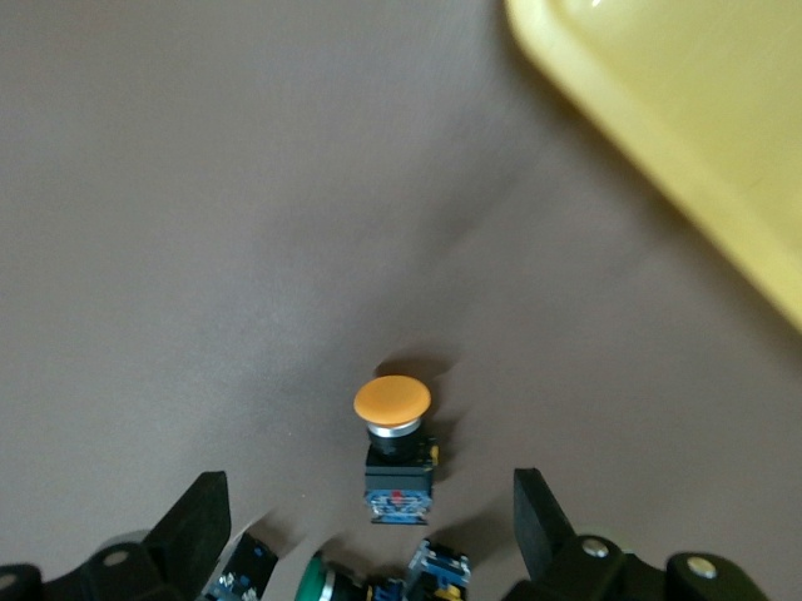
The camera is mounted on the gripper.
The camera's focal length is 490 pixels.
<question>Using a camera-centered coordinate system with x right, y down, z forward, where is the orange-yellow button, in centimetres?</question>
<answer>[-0.8, 5.0, 24.7]</answer>
